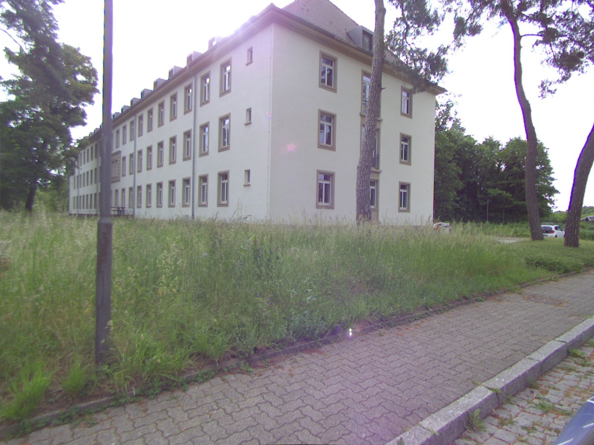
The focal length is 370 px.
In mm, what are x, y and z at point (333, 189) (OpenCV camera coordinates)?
(2289, -1957, 22865)

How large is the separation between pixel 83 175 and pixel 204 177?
44729 millimetres

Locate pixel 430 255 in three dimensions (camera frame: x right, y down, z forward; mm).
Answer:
(2671, 637, 7322)

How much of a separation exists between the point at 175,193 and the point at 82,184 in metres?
38.9

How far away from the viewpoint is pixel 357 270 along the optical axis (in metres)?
6.05

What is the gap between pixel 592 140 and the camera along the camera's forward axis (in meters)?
14.3

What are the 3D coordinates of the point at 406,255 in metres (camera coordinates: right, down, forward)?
(2.16, 0.63, 7.22)

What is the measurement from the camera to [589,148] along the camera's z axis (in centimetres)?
1441

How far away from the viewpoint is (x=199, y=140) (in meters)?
26.5

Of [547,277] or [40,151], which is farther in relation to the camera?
[40,151]

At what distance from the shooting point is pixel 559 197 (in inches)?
2377

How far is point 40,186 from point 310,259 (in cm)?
4633

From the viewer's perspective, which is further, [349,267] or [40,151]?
[40,151]

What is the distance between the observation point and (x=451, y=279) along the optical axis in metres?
6.79

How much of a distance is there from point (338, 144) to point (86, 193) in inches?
1961

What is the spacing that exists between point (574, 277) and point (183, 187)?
25556mm

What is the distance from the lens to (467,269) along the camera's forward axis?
744 centimetres

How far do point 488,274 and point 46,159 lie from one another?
48221 millimetres

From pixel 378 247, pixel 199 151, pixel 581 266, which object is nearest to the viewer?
pixel 378 247

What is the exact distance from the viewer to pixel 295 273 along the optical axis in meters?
6.48

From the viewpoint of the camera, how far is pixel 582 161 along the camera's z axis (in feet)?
48.0

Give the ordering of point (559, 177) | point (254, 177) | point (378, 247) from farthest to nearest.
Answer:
point (559, 177), point (254, 177), point (378, 247)

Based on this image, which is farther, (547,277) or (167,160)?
(167,160)
